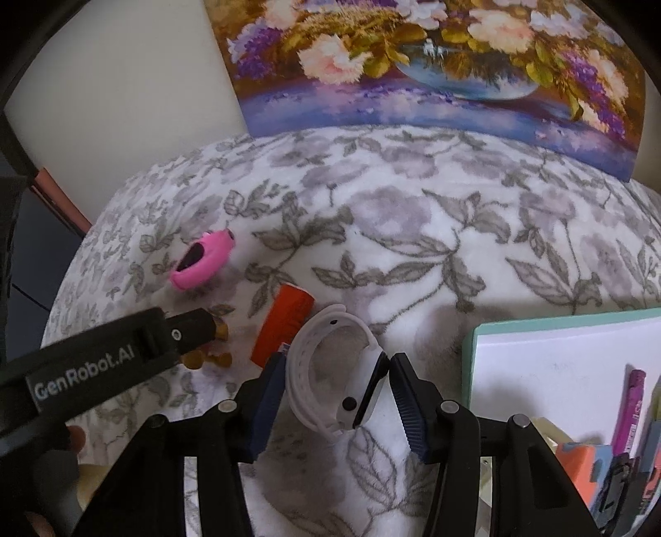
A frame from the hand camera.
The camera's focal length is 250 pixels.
measured depth of the point at x=274, y=172 (centimetres):
25.5
the point at x=215, y=390 depth from viewpoint (centimetres):
15.3
the point at x=407, y=468 vs the point at x=124, y=260 nearer camera:
point at x=407, y=468
farther from viewpoint the point at x=341, y=267 vs the point at x=135, y=188:
point at x=135, y=188
the point at x=320, y=278 depth estimate (centimetres):
17.6
